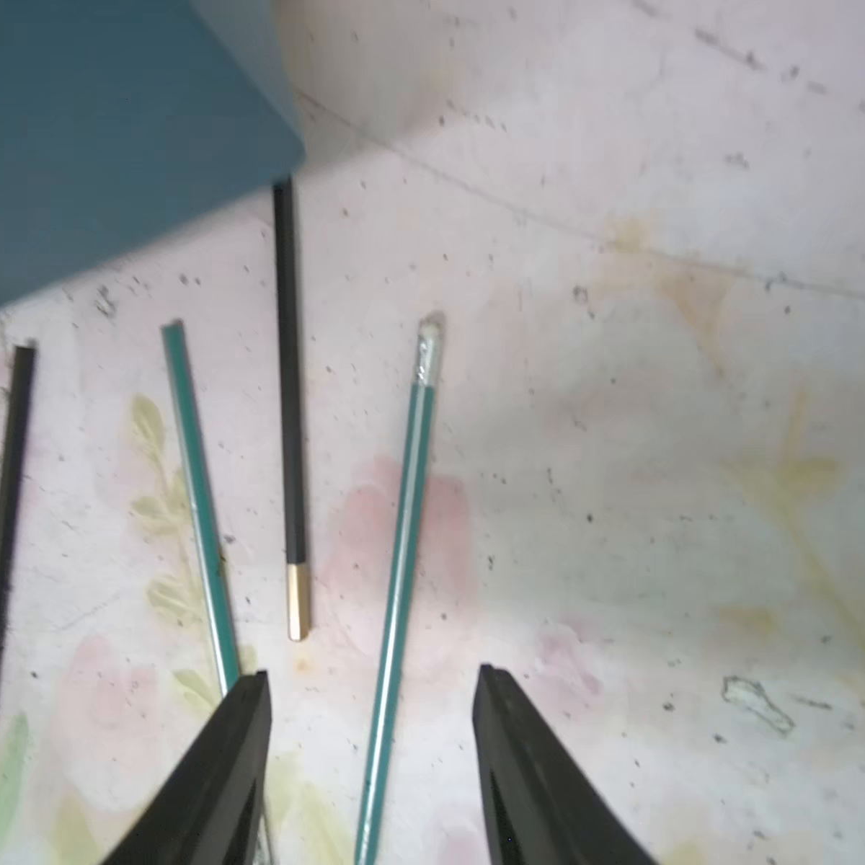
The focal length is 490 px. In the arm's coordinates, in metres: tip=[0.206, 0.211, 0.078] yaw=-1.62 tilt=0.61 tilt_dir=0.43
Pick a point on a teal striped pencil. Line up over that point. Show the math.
Teal striped pencil: pixel (403, 539)
Where the gripper would land: (432, 605)
Gap right in the picture ≈ -0.009 m
Gap up in the picture ≈ 0.021 m
Picture right, in the arm's axes = (cos(yaw), sin(yaw)) = (cos(-1.62), sin(-1.62)) = (-0.049, -0.999)
Picture up, in the arm's axes = (-sin(yaw), cos(yaw)) = (0.999, -0.049)
Move = gap right * picture right + gap up * picture up = -0.009 * (-0.049, -0.999) + 0.021 * (0.999, -0.049) = (0.021, 0.008) m
Target = tip + move = (0.206, 0.211) + (0.021, 0.008) = (0.227, 0.219) m
Length of the move = sqrt(0.021^2 + 0.008^2) = 0.022 m
Lined up before moving (within 0.02 m)? 0.022 >= 0.02, so no
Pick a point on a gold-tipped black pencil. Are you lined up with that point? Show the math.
Gold-tipped black pencil: pixel (290, 390)
Where the gripper would land: (432, 605)
Gap right in the picture ≈ -0.048 m
Gap up in the picture ≈ 0.067 m
Picture right, in the arm's axes = (cos(yaw), sin(yaw)) = (cos(-1.62), sin(-1.62)) = (-0.049, -0.999)
Picture up, in the arm's axes = (-sin(yaw), cos(yaw)) = (0.999, -0.049)
Move = gap right * picture right + gap up * picture up = -0.048 * (-0.049, -0.999) + 0.067 * (0.999, -0.049) = (0.069, 0.045) m
Target = tip + move = (0.206, 0.211) + (0.069, 0.045) = (0.275, 0.256) m
Length of the move = sqrt(0.069^2 + 0.045^2) = 0.082 m
Lined up (within 0.02 m)? 0.082 >= 0.02, so no
